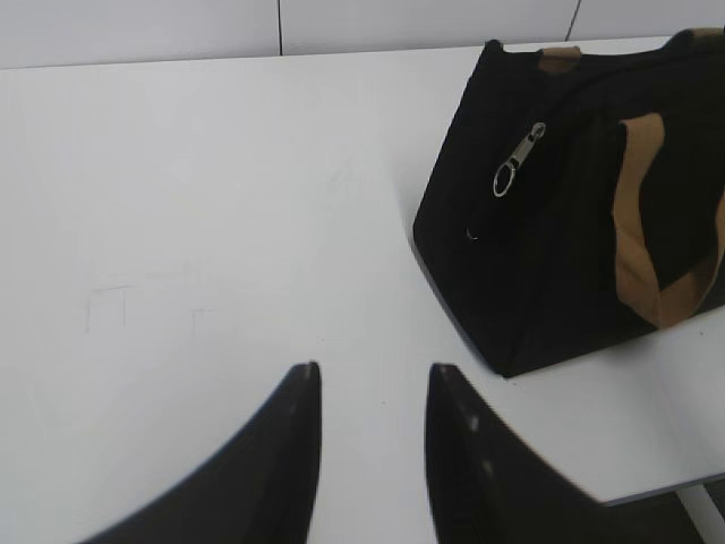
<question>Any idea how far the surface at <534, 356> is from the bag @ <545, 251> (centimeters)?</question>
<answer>9.6 centimetres</answer>
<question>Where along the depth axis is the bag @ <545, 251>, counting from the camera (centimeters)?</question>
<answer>32.4 centimetres</answer>
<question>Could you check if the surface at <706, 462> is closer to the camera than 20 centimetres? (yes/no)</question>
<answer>no</answer>
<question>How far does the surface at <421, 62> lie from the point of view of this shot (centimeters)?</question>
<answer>70.1 centimetres</answer>
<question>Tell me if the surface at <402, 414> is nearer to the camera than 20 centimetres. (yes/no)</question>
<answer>no</answer>
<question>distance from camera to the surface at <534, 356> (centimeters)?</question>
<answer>38.6 centimetres</answer>
